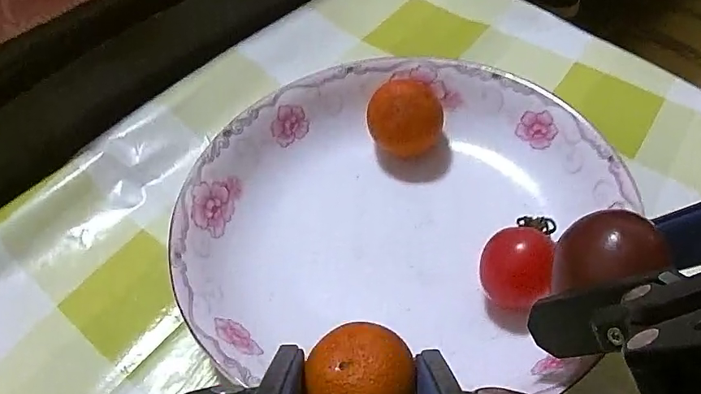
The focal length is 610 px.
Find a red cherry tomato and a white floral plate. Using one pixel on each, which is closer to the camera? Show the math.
Red cherry tomato: at (516, 267), depth: about 21.4 cm
White floral plate: at (226, 225), depth: about 25.3 cm
Depths: 21.4 < 25.3
Closer: red cherry tomato
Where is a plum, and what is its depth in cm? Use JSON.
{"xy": [612, 249], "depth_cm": 16.0}
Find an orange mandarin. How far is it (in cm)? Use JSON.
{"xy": [360, 377], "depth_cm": 14.0}
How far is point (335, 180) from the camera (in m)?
0.278
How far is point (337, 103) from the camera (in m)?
0.289
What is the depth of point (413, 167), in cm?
28.0
